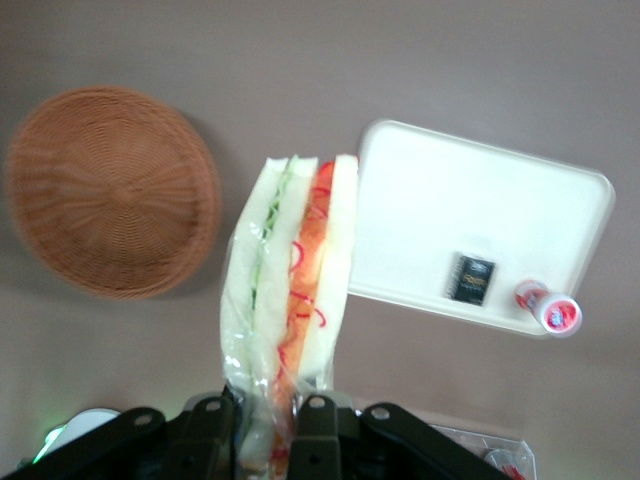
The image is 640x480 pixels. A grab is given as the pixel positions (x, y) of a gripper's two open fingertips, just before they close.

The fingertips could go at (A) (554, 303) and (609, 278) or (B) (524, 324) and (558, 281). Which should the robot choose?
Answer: B

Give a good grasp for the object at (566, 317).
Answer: [[532, 327], [564, 287]]

